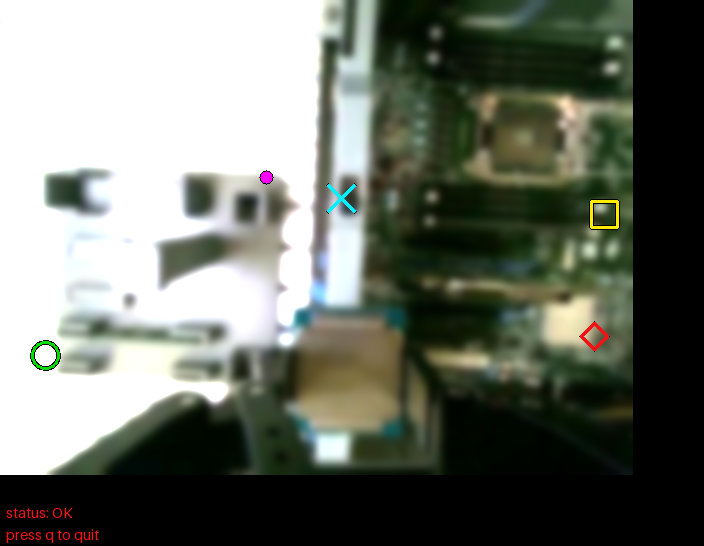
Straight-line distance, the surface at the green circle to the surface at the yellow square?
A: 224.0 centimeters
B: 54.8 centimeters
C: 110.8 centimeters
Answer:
B
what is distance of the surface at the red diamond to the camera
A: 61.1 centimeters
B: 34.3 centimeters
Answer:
B
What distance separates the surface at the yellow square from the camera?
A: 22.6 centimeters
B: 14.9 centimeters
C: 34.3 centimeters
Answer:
C
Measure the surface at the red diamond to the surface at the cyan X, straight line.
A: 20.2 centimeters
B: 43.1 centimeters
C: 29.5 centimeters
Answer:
C
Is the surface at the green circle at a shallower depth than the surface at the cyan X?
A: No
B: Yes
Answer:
A
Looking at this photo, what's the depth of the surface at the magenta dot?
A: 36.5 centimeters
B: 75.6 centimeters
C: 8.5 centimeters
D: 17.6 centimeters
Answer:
A
